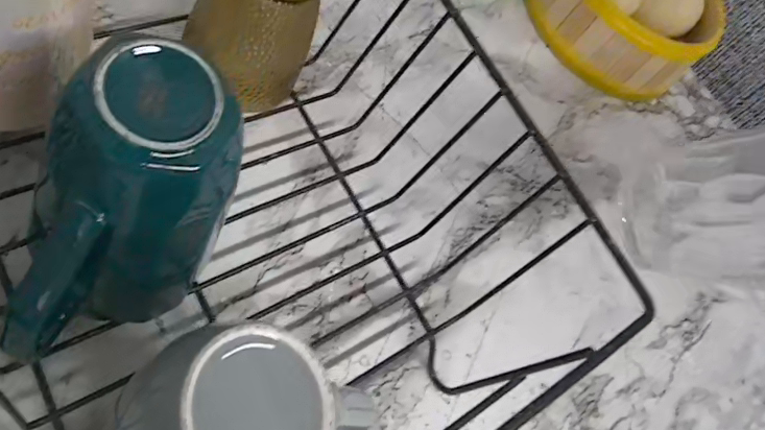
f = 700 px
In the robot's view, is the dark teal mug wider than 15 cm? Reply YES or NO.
NO.
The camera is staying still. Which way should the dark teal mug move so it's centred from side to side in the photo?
right
